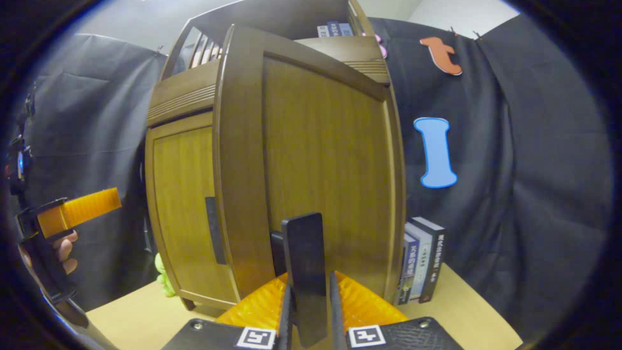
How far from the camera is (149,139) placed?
0.383 meters

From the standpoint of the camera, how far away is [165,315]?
1.123 feet

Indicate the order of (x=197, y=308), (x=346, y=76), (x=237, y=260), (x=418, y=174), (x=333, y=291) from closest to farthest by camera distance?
(x=333, y=291), (x=237, y=260), (x=346, y=76), (x=197, y=308), (x=418, y=174)

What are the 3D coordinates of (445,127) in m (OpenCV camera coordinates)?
(0.533, -0.224, 0.669)

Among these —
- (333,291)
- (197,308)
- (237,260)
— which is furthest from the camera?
(197,308)

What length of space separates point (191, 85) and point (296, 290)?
18.97 inches

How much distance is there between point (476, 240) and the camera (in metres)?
0.620

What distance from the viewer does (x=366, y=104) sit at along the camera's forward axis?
0.283 meters

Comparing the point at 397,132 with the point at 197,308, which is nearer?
the point at 397,132

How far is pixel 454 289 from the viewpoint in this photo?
0.444m

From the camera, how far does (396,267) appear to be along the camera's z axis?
12.53 inches

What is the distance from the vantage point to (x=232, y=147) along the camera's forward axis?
0.149m

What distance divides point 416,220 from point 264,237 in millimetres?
540

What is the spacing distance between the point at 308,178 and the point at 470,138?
0.819 m

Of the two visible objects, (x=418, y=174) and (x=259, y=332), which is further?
(x=418, y=174)

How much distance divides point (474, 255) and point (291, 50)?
1.028 m

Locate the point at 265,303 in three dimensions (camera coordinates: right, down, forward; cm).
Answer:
(-2.7, 8.5, 9.5)

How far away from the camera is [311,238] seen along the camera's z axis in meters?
0.136

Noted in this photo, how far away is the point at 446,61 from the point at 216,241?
3.825 ft

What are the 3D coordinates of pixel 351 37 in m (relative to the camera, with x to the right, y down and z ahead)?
(0.083, -0.327, 0.327)

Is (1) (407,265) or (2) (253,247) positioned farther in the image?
(1) (407,265)

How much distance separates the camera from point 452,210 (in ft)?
2.142

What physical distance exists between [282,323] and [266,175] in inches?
5.07
